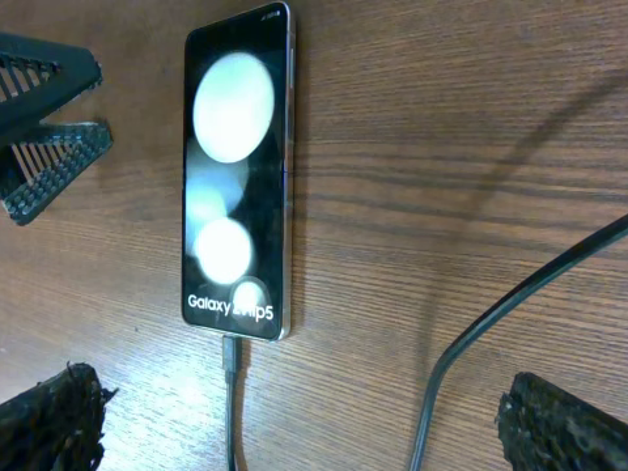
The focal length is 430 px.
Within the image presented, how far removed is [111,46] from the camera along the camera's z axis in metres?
0.29

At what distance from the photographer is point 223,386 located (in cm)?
23.1

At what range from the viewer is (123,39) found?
0.28 m

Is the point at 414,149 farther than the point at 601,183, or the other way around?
the point at 414,149

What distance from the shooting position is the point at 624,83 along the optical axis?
0.14 metres

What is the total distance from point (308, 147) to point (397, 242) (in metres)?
0.06

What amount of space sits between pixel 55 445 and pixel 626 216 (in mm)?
170

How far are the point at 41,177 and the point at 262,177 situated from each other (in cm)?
15.8

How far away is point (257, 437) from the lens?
0.719ft

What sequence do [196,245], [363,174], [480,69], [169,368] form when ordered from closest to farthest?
[480,69] < [363,174] < [196,245] < [169,368]

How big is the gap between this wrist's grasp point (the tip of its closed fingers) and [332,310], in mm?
102

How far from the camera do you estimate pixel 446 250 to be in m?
0.17

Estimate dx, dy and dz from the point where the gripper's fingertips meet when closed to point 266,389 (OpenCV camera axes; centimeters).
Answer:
(-2.3, 4.4, 12.1)

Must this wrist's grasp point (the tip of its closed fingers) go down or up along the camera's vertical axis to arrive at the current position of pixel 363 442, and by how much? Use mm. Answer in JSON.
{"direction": "down", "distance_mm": 58}

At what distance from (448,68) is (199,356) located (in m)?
0.19

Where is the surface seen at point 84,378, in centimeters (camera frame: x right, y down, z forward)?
(-4.8, 3.0, 8.8)

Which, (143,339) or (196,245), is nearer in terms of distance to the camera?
(196,245)

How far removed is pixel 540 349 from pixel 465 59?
4.47 inches

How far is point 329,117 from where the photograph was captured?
19.8 cm

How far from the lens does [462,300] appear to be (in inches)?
6.57

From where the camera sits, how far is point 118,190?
0.919 feet

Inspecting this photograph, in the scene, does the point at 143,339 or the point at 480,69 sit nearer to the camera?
the point at 480,69

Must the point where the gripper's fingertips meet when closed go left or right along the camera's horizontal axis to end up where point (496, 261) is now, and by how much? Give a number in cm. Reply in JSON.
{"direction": "right", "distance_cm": 7.0}

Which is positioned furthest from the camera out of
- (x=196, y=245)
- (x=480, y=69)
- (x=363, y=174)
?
(x=196, y=245)

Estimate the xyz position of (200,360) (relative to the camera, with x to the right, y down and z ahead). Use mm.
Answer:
(-64, 71, 240)

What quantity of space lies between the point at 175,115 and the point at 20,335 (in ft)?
0.80

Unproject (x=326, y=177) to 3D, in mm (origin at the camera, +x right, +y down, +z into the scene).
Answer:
(6, -27, 199)
